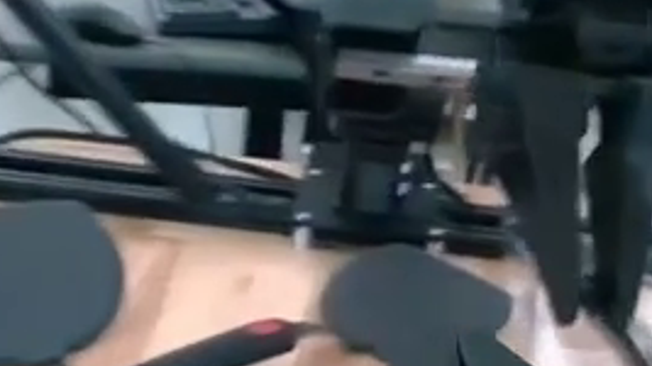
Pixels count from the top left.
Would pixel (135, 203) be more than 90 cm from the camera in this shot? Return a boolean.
false
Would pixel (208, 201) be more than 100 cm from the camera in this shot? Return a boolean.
false
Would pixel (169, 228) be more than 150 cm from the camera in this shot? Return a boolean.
false
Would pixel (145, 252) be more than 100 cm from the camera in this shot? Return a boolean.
false
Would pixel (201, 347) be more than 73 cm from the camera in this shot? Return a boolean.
false
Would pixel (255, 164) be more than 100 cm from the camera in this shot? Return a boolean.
false
